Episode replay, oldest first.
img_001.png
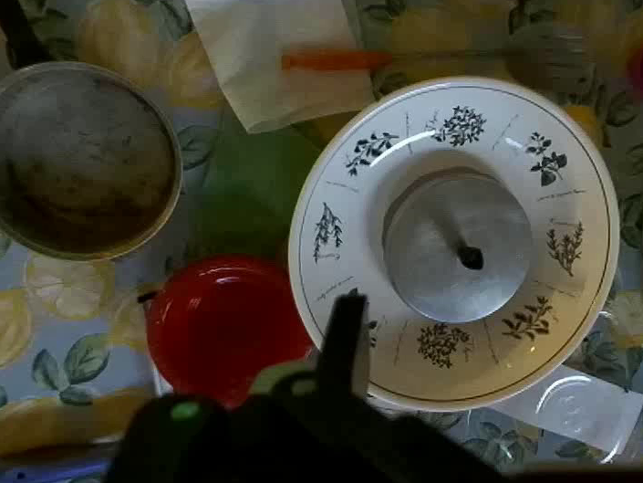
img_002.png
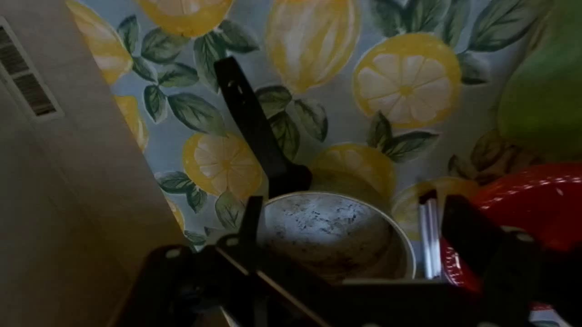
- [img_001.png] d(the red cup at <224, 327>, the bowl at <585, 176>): 378 mm.
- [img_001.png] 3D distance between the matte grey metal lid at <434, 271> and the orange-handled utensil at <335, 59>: 222 mm.
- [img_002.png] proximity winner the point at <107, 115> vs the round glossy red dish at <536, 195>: The round glossy red dish at <536, 195>.
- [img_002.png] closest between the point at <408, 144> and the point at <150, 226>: The point at <408, 144>.
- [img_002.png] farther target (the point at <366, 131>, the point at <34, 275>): The point at <34, 275>.
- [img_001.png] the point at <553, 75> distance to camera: 652 mm.
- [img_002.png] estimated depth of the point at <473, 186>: 303 mm.
